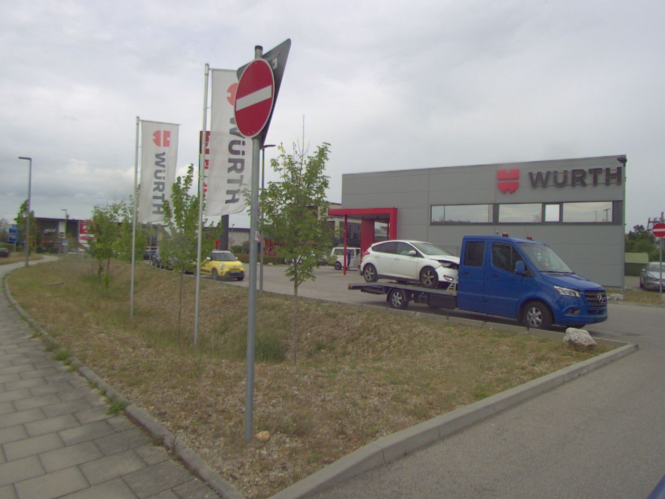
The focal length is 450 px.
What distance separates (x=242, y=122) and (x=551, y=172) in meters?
24.4

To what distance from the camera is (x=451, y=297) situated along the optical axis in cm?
1263

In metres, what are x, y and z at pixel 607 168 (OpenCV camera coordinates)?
(14.08, -3.98, 23.21)

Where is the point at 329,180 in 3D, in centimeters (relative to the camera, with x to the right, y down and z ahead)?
(-7, -146, 994)

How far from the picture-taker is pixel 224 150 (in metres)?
12.4

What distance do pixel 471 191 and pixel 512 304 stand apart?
16.6 m

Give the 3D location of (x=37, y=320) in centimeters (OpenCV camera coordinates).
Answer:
(-505, 117, 775)

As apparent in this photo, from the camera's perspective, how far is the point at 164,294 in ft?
79.7

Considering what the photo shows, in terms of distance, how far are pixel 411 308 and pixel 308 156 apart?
665 centimetres

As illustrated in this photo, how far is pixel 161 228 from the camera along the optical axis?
15.5 metres

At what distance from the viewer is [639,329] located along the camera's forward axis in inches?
450

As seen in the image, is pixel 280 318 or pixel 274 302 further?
pixel 274 302

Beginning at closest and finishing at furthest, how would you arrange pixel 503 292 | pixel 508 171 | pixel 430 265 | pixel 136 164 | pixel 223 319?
1. pixel 503 292
2. pixel 430 265
3. pixel 223 319
4. pixel 136 164
5. pixel 508 171

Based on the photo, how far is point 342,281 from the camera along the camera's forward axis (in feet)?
80.3

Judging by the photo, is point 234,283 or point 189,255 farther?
point 234,283

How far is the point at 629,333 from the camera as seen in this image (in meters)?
10.7

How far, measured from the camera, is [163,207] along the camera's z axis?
15.0 m

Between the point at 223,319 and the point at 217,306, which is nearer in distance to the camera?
the point at 223,319

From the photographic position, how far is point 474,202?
26756mm

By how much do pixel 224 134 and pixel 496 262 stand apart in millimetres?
8001

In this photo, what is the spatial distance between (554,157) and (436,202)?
687 centimetres

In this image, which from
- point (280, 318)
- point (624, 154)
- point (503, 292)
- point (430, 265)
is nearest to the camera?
point (503, 292)

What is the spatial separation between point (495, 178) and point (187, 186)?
17.9m
